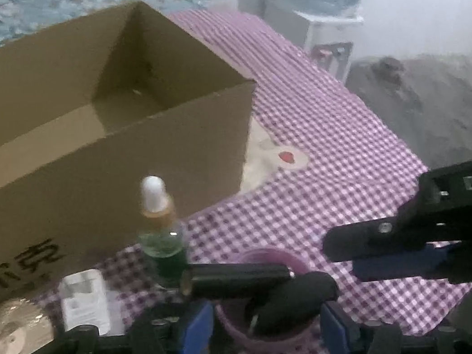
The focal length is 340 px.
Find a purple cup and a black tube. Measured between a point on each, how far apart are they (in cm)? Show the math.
Purple cup: pixel (266, 328), depth ≈ 19.8 cm
Black tube: pixel (235, 283), depth ≈ 20.0 cm
Gap across the image ≈ 3.3 cm
Depth gap = 20.0 - 19.8 = 0.2 cm
Straight-line distance = √(gap across the image² + depth gap²) = √(3.3² + 0.2²) = 3.3 cm
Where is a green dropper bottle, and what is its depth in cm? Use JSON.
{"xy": [160, 242], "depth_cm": 18.7}
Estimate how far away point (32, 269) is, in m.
0.18
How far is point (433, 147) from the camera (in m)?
1.14
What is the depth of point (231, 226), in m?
0.27
